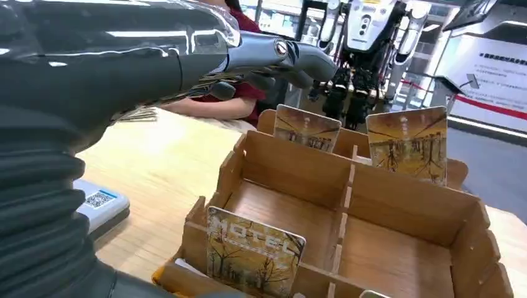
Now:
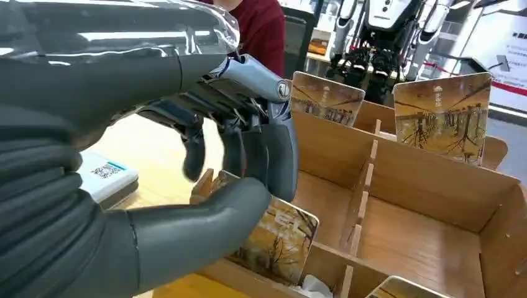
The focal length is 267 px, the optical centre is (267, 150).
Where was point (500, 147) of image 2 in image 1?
[461, 168]
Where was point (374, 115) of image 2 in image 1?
[351, 141]
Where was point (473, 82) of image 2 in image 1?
[432, 114]
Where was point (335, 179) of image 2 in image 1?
[318, 201]
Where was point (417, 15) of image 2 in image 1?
[392, 38]
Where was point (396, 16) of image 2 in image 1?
[372, 39]
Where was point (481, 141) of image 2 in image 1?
[444, 164]
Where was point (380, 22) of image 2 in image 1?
[358, 44]
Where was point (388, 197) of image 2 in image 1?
[367, 216]
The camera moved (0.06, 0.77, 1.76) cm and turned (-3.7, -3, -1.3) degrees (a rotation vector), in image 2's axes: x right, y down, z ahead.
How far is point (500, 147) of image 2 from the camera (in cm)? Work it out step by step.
In image 1: (461, 168)
Lens distortion: small
With the camera's turn undone = (461, 168) rotated by (3.7, 3, 1.3) degrees = (482, 156)
Shift in x = 482 - 500 = -18 px
Pixels from centre = 482 - 267 = 215 px
Depth = (focal length · move right - pixels from centre · move ahead) / shift = (267 · 0.06 - 215 · 1.76) / (-18) = (16.02 - 378.4) / (-18) = -362.38 / (-18) = 20.1 cm
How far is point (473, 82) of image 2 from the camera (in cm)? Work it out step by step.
In image 1: (432, 114)
Lens distortion: small
With the camera's turn undone = (432, 114) rotated by (3.7, 3, 1.3) degrees = (455, 99)
Shift in x = 455 - 473 = -18 px
Pixels from centre = 455 - 267 = 188 px
Depth = (focal length · move right - pixels from centre · move ahead) / shift = (267 · 0.06 - 188 · 1.76) / (-18) = (16.02 - 330.88) / (-18) = -314.86 / (-18) = 17.5 cm
